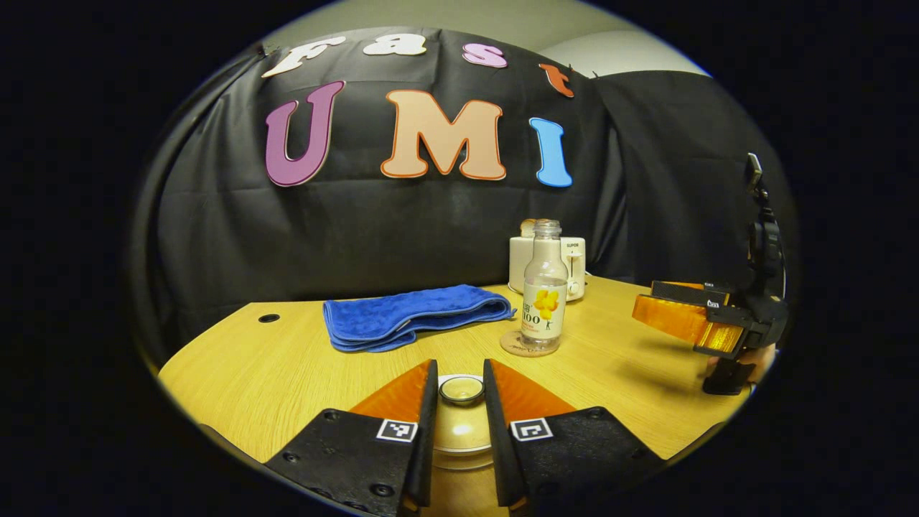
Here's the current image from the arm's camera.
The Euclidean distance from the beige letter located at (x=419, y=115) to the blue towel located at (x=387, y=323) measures 22.0 inches.
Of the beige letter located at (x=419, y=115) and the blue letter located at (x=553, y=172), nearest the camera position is the beige letter.
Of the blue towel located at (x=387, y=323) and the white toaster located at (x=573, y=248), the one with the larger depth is the white toaster.
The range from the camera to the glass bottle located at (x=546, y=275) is 10.4 inches.
